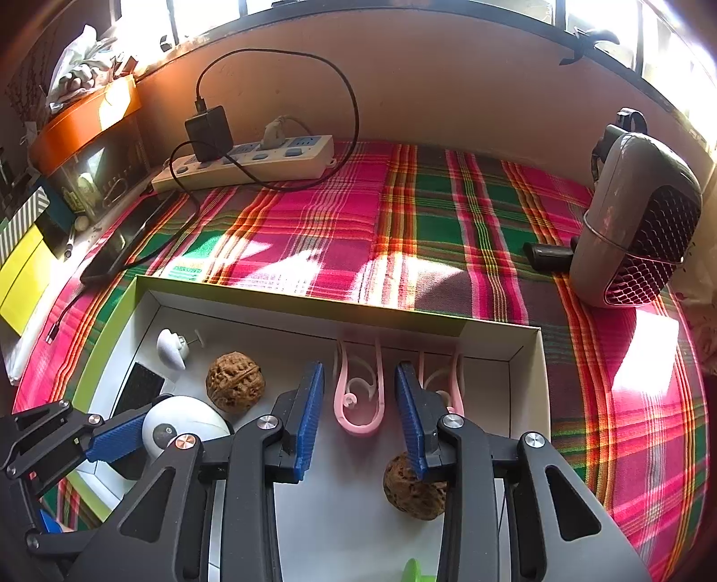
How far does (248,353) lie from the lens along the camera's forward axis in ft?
0.47

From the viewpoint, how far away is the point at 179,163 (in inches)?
11.93

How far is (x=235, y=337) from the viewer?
0.495 ft

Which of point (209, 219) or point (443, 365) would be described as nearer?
point (443, 365)

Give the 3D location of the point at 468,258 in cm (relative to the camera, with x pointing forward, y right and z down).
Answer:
(18.6, 8.1, -3.1)

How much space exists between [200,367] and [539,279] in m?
0.23

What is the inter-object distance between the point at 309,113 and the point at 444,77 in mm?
186

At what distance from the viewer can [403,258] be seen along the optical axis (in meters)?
0.18

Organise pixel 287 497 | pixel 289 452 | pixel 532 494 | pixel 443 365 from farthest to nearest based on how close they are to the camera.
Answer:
pixel 443 365
pixel 287 497
pixel 289 452
pixel 532 494

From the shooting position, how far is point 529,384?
0.10 metres

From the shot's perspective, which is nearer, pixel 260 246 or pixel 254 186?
pixel 260 246

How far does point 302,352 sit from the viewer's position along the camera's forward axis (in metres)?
0.14

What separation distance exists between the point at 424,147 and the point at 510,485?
35.9 cm

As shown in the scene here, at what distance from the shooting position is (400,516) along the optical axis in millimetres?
93

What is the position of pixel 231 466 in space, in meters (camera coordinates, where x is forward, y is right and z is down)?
(0.057, -0.033, 0.044)

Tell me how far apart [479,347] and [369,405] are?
5.9cm

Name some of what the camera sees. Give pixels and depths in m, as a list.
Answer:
- power strip (251, 164): 0.255 m
- walnut (234, 381): 0.111 m
- pink clip (359, 394): 0.120 m

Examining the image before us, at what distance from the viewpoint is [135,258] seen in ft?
0.70
